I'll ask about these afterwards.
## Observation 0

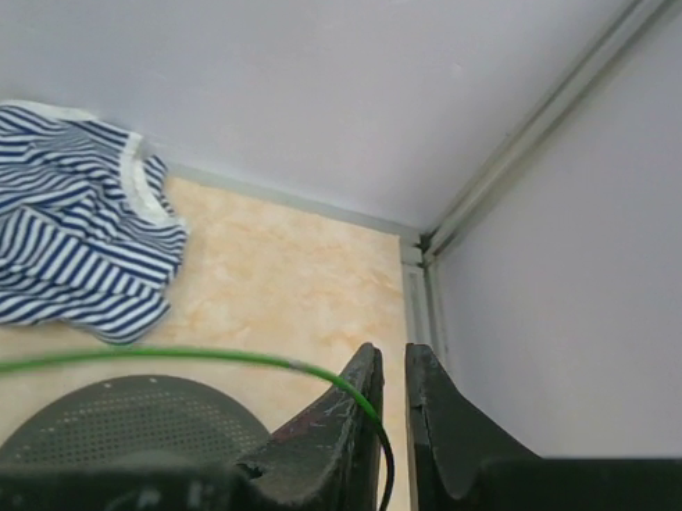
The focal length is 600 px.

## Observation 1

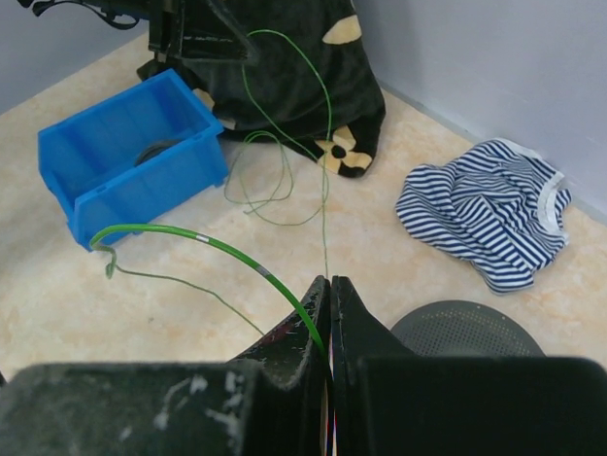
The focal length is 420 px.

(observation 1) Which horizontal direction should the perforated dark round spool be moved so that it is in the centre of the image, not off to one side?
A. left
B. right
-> A
